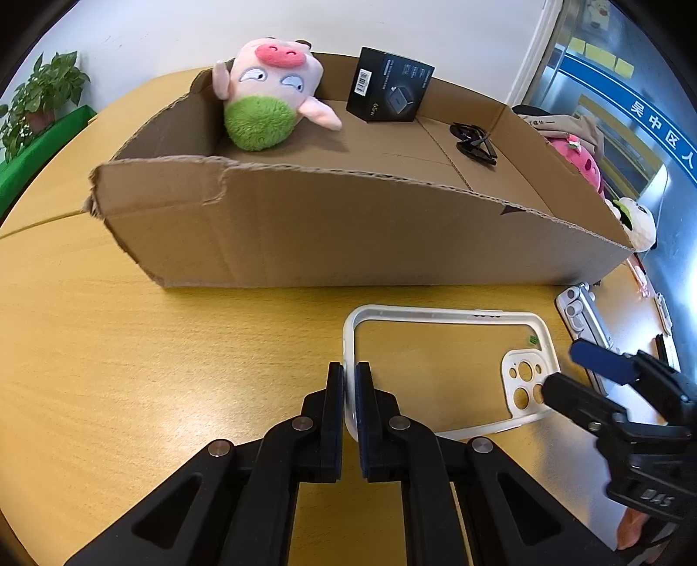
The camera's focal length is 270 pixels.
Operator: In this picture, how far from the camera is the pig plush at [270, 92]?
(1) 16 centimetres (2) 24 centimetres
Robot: 1
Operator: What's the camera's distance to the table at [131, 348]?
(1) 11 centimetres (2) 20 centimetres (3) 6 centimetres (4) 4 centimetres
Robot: 1
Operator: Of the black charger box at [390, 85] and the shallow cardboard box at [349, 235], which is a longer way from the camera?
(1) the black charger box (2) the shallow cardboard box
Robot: 1
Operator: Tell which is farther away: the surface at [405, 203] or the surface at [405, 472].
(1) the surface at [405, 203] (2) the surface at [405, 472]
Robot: 1
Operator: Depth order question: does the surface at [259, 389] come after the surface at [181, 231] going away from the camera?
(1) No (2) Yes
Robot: 2
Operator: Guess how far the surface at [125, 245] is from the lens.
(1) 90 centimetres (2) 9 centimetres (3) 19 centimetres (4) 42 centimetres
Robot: 2
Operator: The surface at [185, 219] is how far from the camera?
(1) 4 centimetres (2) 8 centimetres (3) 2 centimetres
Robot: 2
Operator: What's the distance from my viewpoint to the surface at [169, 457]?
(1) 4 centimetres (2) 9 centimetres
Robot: 2
